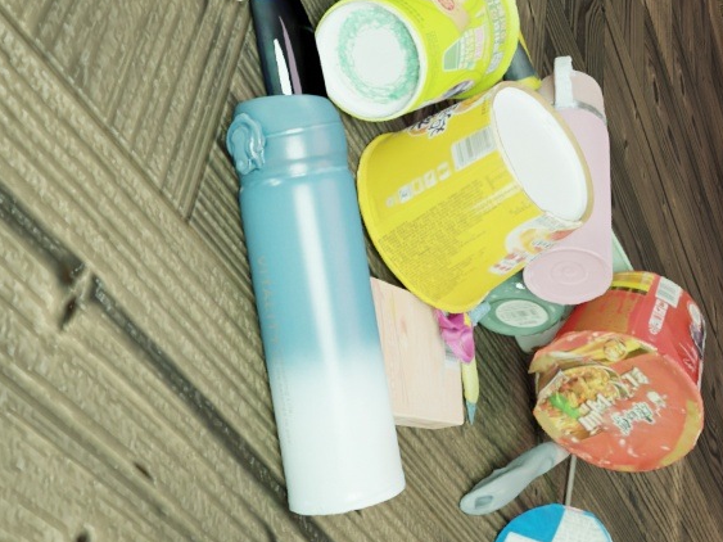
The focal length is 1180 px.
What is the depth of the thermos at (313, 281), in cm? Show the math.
Edge pixels: (279, 95), (350, 511)
True span parallel to the image plane ≈ 22.6 cm
Span in pixels = sqrt((350 - 279)^2 + (511 - 95)^2) = 422 px
Depth = focal length * true span / span in pixels = 1180 * 22.6 / 422 = 63.2 cm
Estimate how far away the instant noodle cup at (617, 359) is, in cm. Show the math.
Edge pixels: (617, 273), (617, 471)
True span parallel to the image plane ≈ 15.8 cm
Span in pixels = 471 - 273 = 198 px
Depth = focal length * true span / span in pixels = 1180 * 15.8 / 198 = 94.2 cm
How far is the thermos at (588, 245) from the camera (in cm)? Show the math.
Edge pixels: (569, 58), (549, 302)
True span parallel to the image plane ≈ 18.9 cm
Span in pixels = sqrt((569 - 549)^2 + (302 - 58)^2) = 245 px
Depth = focal length * true span / span in pixels = 1180 * 18.9 / 245 = 91.0 cm
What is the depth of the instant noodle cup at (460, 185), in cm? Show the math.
Edge pixels: (380, 258), (563, 119)
True span parallel to the image plane ≈ 15.5 cm
Span in pixels = sqrt((563 - 380)^2 + (258 - 119)^2) = 230 px
Depth = focal length * true span / span in pixels = 1180 * 15.5 / 230 = 79.5 cm
